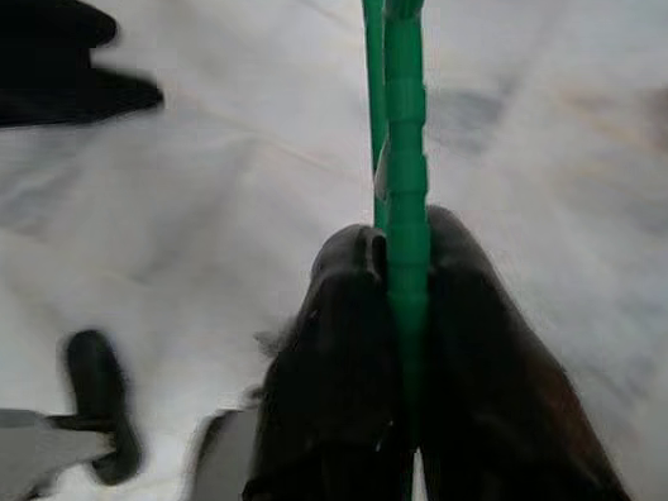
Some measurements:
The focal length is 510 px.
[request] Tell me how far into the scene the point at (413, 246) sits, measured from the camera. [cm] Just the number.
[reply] 7.2
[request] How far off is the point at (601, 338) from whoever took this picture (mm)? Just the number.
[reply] 680
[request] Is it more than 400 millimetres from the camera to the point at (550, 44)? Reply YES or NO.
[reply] YES.
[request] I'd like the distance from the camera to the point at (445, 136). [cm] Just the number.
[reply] 67.0
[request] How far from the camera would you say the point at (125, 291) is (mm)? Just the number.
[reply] 669
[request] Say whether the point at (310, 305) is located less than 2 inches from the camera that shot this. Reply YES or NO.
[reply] NO.
